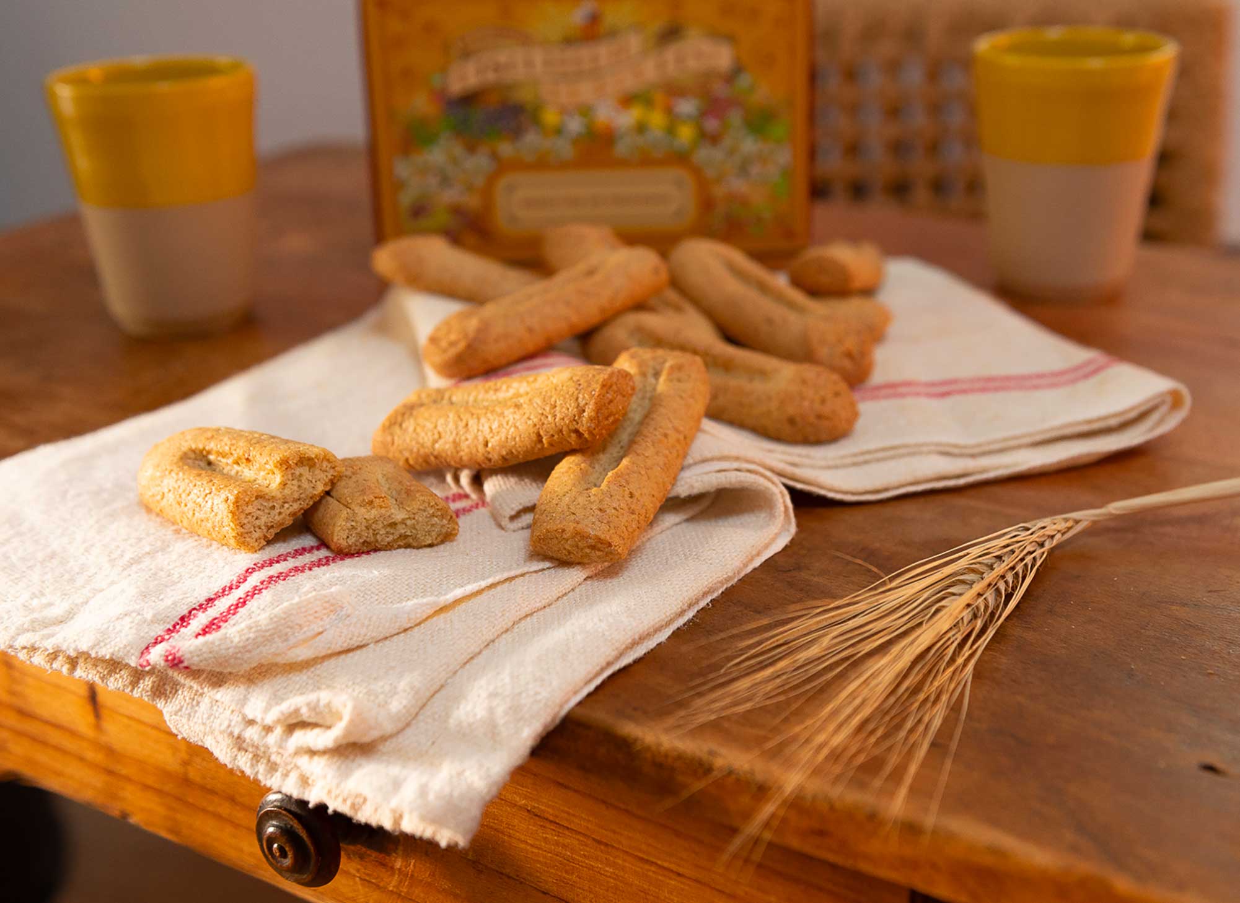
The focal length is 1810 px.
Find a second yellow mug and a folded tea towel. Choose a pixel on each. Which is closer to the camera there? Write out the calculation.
Second yellow mug: at (163, 186), depth ~ 69.2 cm
Folded tea towel: at (957, 400), depth ~ 62.1 cm
Comparison: 62.1 < 69.2
Closer: folded tea towel
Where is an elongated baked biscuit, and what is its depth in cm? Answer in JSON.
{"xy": [742, 379], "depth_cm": 59.7}
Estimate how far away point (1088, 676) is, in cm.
48.0
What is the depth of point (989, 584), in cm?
50.7
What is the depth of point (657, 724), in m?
0.464
